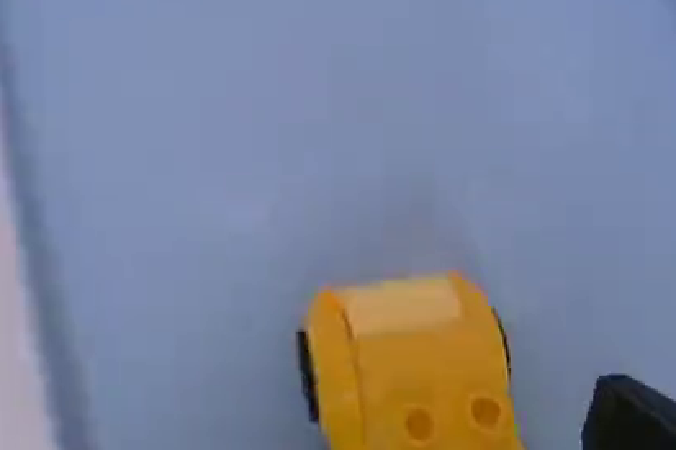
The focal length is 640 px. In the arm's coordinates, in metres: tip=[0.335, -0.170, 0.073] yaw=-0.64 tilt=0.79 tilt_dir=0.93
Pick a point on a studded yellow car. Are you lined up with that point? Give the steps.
Studded yellow car: at (403, 359)
Where the gripper would land if lowered straight down: (286, 412)
Error right in the picture ~ 0.028 m
Error up in the picture ~ 0.012 m
Picture right, in the arm's axes = (cos(yaw), sin(yaw)) = (cos(-0.64), sin(-0.64)) = (0.802, -0.597)
Picture up, in the arm's axes = (-sin(yaw), cos(yaw)) = (0.597, 0.802)
Move = error right * picture right + error up * picture up = 0.028 * (0.802, -0.597) + 0.012 * (0.597, 0.802) = (0.030, -0.007) m
Target = tip + move = (0.335, -0.170) + (0.030, -0.007) = (0.365, -0.177) m
Length of the move = sqrt(0.030**2 + (-0.007)**2) = 0.031 m
Lined up (within 0.02 m)? 0.031 >= 0.02, so no
